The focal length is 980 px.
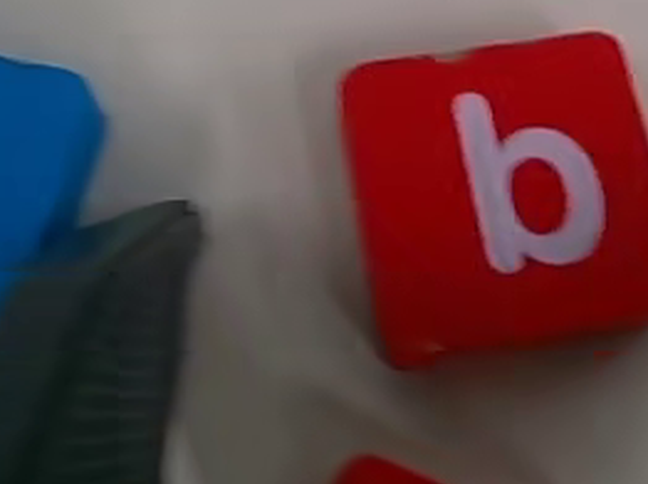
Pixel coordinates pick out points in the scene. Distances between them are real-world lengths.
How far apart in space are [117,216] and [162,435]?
2.4 cm

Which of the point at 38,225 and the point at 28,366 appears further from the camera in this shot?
the point at 38,225

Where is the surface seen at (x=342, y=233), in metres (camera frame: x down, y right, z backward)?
(-0.001, 0.002, -0.112)

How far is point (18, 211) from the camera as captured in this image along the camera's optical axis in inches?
3.86

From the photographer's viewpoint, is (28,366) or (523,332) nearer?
(28,366)

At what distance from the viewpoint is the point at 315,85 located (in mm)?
116

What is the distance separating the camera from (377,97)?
10.2 centimetres

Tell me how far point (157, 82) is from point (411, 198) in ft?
0.117

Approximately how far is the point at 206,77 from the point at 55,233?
0.088 ft

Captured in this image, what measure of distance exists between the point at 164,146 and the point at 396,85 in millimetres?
29

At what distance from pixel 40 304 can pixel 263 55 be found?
5.2 centimetres

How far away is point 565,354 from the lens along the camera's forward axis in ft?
0.354

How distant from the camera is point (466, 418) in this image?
0.106m

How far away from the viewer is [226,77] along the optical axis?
0.380ft

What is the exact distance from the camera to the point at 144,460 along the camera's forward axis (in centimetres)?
8.6

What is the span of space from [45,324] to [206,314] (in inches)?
1.47

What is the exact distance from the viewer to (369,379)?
0.352 ft

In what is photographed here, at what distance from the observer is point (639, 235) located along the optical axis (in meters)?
0.098

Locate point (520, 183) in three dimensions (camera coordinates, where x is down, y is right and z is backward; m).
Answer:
(-0.006, 0.020, -0.099)

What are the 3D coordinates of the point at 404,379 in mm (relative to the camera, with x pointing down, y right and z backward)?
(15, 9, -107)
